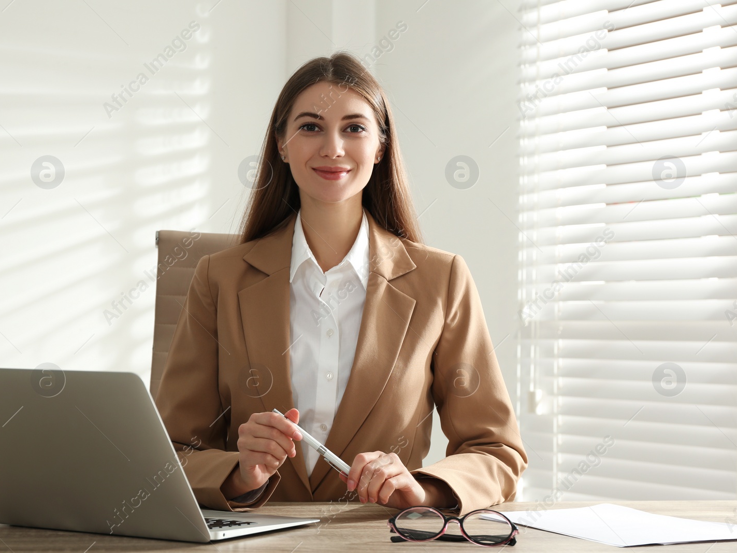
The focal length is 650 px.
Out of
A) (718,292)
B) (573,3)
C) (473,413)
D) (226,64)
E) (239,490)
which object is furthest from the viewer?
(226,64)

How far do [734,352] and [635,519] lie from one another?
3.75ft

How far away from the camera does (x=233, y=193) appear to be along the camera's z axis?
9.36 ft

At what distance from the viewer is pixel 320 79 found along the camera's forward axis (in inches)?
58.0

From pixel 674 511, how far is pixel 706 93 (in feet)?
4.74

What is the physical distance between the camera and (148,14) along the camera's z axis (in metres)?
2.46

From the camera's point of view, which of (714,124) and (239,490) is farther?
(714,124)

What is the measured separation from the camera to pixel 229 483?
109 cm

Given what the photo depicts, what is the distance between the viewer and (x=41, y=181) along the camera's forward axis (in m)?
2.12

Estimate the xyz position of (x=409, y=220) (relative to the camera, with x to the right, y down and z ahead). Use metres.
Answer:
(0.10, -0.14, 1.61)

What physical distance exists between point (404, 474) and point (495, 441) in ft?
1.03

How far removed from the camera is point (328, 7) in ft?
9.37

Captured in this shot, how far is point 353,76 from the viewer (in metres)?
1.48

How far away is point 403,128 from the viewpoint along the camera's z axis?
2797 millimetres

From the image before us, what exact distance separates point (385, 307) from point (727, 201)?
1.21m

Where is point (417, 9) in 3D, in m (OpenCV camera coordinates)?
(0.21, -1.13, 2.75)

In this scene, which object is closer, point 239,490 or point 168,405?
point 239,490

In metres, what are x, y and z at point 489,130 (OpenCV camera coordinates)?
(0.47, -0.57, 2.53)

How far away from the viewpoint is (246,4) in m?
2.87

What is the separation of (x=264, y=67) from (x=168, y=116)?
24.0 inches

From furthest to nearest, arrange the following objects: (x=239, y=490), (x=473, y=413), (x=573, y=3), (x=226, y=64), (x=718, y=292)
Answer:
(x=226, y=64), (x=573, y=3), (x=718, y=292), (x=473, y=413), (x=239, y=490)

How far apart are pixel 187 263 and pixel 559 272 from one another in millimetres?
1335
